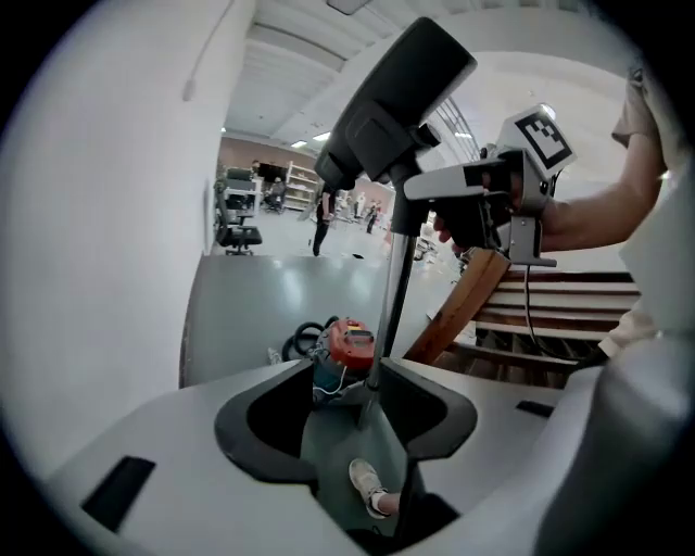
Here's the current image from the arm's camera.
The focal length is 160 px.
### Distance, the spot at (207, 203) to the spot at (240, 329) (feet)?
around 6 ft

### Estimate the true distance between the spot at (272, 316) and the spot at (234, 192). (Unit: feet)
around 13 ft

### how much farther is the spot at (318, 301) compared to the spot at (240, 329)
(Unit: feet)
around 2 ft

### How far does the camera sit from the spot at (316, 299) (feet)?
around 5 ft

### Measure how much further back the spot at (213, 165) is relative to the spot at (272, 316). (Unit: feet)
around 1 ft

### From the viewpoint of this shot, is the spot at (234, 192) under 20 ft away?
yes

